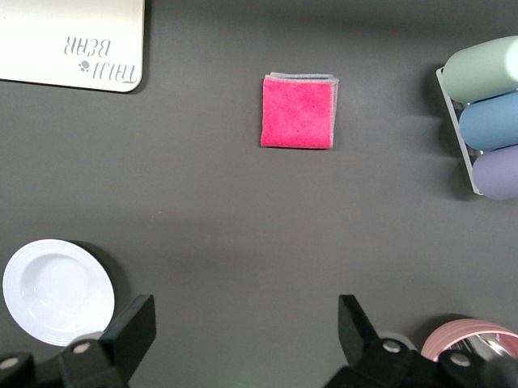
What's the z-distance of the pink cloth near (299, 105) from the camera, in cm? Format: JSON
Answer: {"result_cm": 51.4}
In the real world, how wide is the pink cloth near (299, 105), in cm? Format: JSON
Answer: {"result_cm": 11.7}
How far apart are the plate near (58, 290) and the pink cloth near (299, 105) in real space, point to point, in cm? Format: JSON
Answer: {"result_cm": 58.7}
